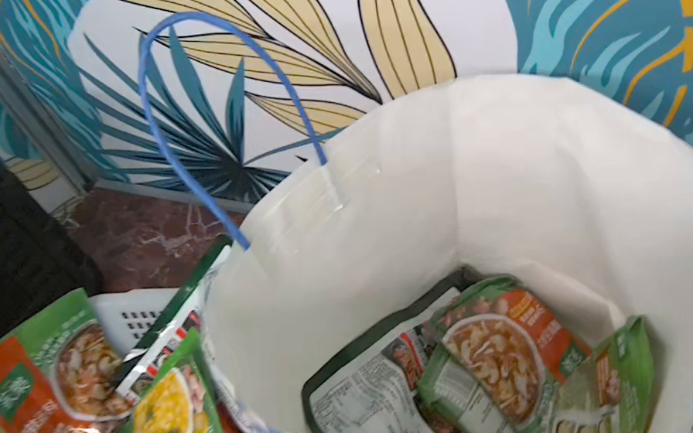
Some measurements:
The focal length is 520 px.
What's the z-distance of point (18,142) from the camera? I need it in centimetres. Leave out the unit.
79.6
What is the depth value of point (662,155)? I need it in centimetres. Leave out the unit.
30.2
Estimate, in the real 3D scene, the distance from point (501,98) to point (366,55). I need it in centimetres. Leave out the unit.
18.4
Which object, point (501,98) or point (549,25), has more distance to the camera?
point (549,25)
